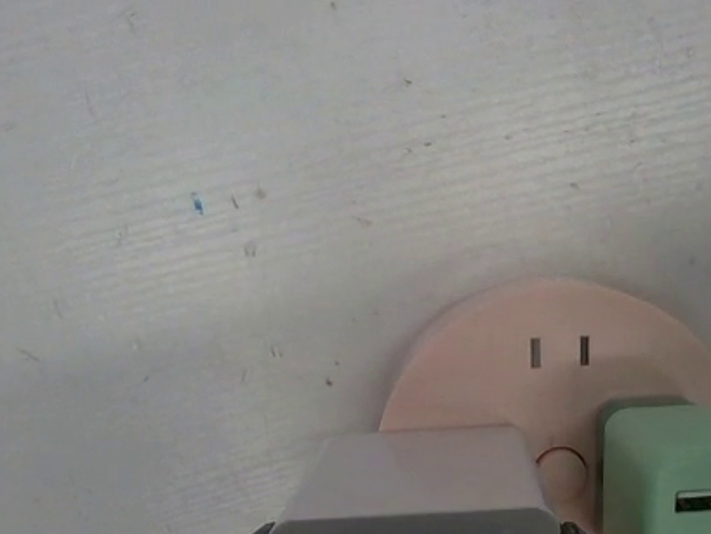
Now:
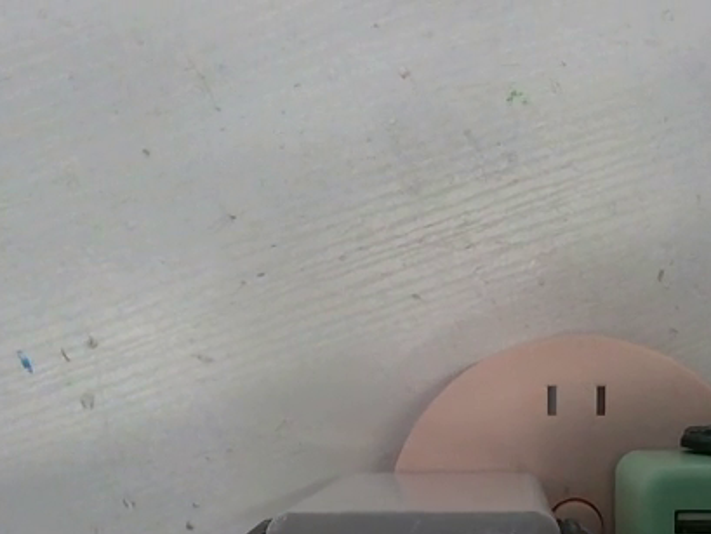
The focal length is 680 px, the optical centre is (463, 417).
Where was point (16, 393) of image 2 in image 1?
[186, 233]
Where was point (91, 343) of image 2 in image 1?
[260, 192]
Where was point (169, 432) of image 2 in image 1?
[322, 288]
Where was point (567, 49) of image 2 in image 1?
out of view
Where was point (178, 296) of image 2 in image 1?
[347, 156]
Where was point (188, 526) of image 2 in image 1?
[328, 381]
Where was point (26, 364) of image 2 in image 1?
[199, 205]
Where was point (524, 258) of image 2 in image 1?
[685, 159]
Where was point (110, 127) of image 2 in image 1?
out of view
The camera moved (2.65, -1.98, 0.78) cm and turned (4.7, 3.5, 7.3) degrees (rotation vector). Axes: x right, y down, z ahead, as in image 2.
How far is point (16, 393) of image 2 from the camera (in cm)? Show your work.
Same point in image 1: (186, 233)
Lens distortion: small
Without the rotation = (186, 233) rotated by (-4.7, -3.5, -7.3) degrees = (123, 327)
Parallax in x = 123 - 16 = 107 px
Pixels from centre = 123 - 463 = -340 px
Depth = (focal length · move right - pixels from centre · move ahead) / parallax = (680 · 2.65 - (-340) · 0.78) / 107 = (1802 - (-265.2)) / 107 = 2067.2 / 107 = 19.3 cm
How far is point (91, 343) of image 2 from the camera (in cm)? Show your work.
Same point in image 1: (260, 192)
Lens distortion: small
Without the rotation = (260, 192) rotated by (-4.7, -3.5, -7.3) degrees = (195, 278)
Parallax in x = 195 - 91 = 104 px
Pixels from centre = 195 - 463 = -268 px
Depth = (focal length · move right - pixels from centre · move ahead) / parallax = (680 · 2.65 - (-268) · 0.78) / 104 = (1802 - (-209.04)) / 104 = 2011.04 / 104 = 19.3 cm
